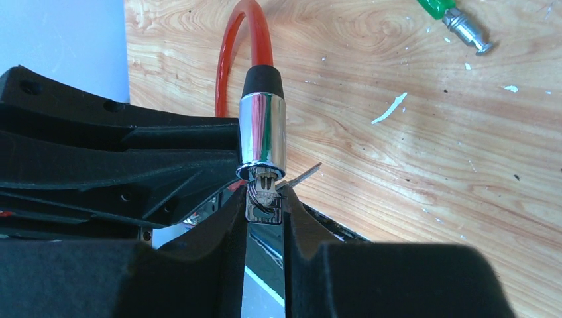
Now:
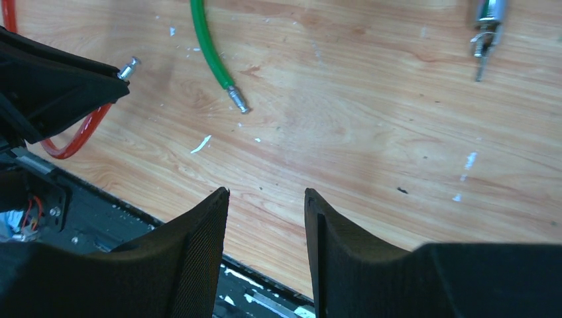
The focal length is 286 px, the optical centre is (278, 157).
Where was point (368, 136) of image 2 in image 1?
out of view
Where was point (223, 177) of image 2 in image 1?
[431, 158]
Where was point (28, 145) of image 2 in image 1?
hidden
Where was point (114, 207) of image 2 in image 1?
hidden
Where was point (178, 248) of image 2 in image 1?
on the gripper
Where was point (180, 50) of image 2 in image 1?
out of view
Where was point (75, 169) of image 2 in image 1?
hidden
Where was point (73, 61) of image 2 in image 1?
moved
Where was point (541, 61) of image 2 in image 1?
out of view
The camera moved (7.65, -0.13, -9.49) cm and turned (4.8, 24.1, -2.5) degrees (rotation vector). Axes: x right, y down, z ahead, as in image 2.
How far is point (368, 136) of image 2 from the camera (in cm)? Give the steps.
Same point in image 1: out of view, so can't triangulate
Estimated depth ≈ 25.6 cm
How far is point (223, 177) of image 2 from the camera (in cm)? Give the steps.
Same point in image 1: (431, 158)
Lens distortion: small
Without the rotation = (431, 158) rotated by (-4.8, -24.1, 2.5) degrees = (298, 184)
Disparity in x = 298 − 223 = 75 px
Pixels from centre = 298 − 278 = 20 px
Depth = (focal length × move right − pixels from centre × move ahead) ÷ disparity = (286 × 7.65 − 20 × (-9.49)) ÷ 75 = (2187.9 − (-189.8)) ÷ 75 = 2377.7 ÷ 75 = 31.7 cm
